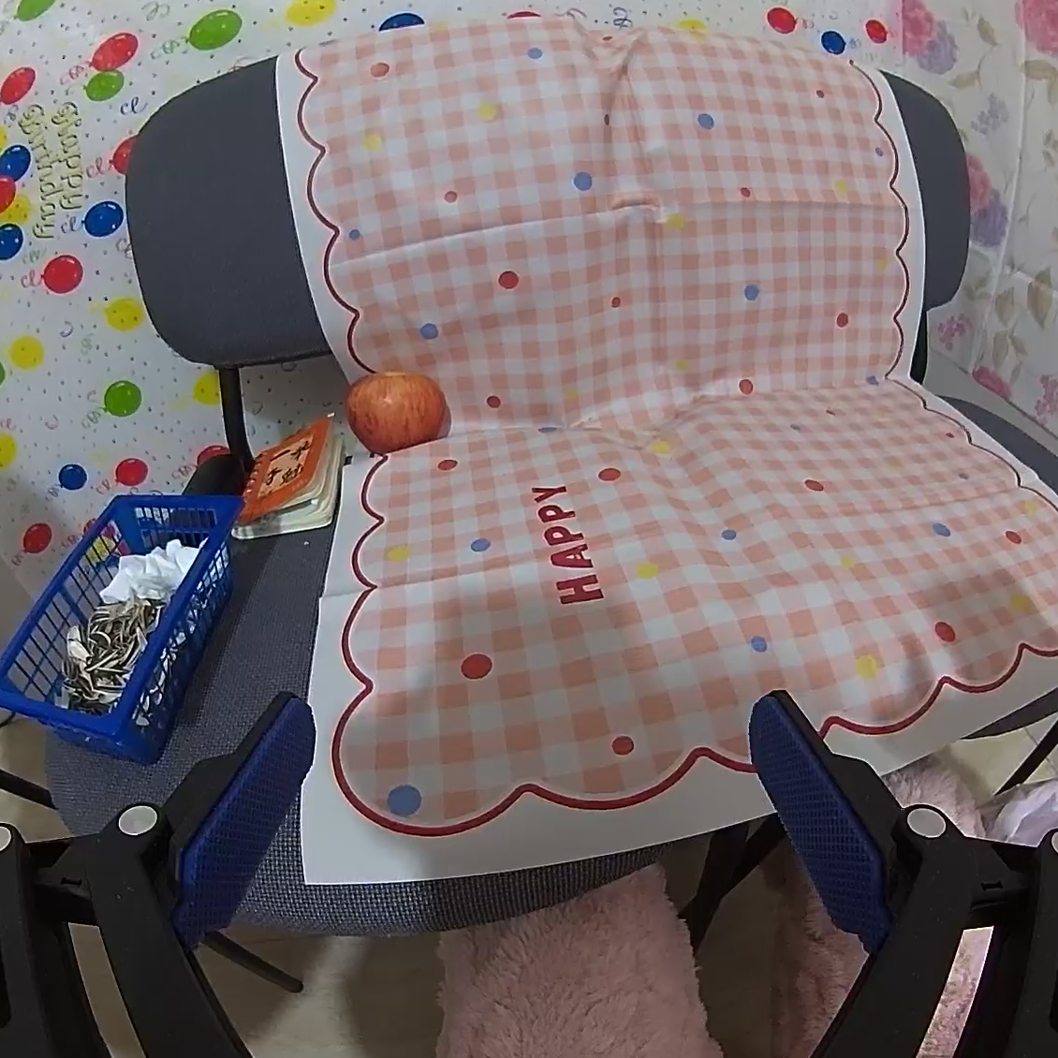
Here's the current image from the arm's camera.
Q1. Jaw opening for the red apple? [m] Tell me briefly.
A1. Roughly 0.081 m.

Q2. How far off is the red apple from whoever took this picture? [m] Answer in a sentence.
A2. It's roughly 0.437 m from the lens.

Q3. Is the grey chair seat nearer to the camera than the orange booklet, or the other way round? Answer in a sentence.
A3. The closer one is the grey chair seat.

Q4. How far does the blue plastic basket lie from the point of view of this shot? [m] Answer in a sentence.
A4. That's 0.270 m.

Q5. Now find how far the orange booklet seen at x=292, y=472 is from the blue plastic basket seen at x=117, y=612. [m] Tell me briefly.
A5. Roughly 0.172 m in a straight line.

